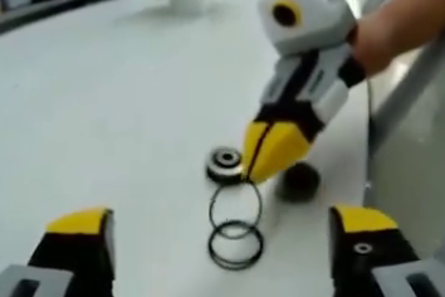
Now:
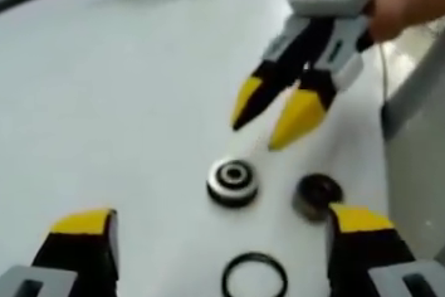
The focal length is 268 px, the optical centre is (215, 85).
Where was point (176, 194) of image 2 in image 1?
[180, 175]
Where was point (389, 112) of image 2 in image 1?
[376, 122]
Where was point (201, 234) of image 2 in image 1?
[198, 207]
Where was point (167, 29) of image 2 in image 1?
[184, 46]
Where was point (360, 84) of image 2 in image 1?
[354, 96]
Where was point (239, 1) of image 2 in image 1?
[252, 23]
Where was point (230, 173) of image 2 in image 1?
[224, 156]
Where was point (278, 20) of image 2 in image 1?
hidden
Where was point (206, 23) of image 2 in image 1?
[220, 42]
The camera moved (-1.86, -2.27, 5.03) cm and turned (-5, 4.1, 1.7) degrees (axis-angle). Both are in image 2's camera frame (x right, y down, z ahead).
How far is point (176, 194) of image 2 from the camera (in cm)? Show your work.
Same point in image 1: (180, 175)
Lens distortion: too large to triangulate
Depth ≈ 21.3 cm
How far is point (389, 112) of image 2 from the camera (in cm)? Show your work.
Same point in image 1: (376, 122)
Lens distortion: too large to triangulate
Depth ≈ 30.4 cm
